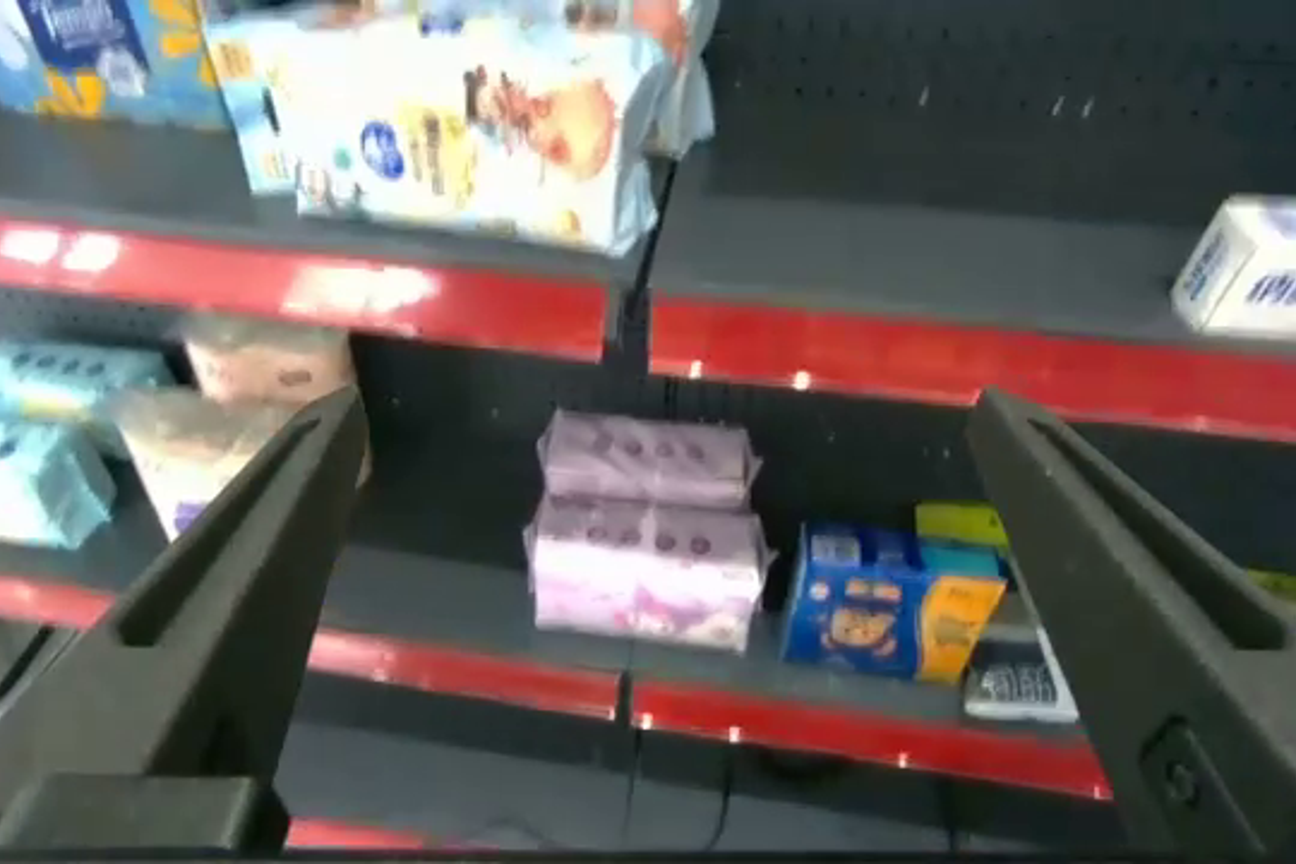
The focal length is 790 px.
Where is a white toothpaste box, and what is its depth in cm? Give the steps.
Pixel: (1282, 272)
Edge pixels: (1275, 334), (1282, 200)
Size in the image = √((1282 − 1275)² + (334 − 200)²) = 134 px
True size ≈ 6.8 cm
Depth = focal length × true size / size in the image = 790 × 6.8 / 134 = 40.1 cm
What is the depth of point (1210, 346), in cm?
39.5
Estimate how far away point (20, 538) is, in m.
0.763
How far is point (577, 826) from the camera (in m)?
0.944
